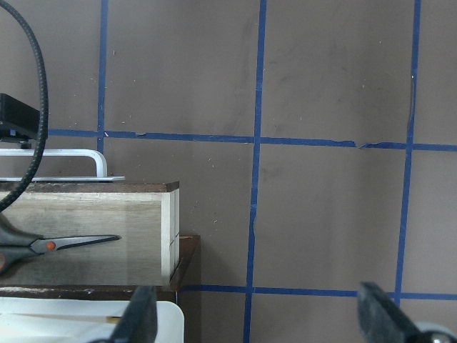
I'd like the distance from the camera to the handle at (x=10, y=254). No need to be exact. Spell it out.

Three hundred eighty-four millimetres.

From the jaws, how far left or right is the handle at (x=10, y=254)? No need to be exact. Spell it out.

Left: two hundred sixty-nine millimetres.

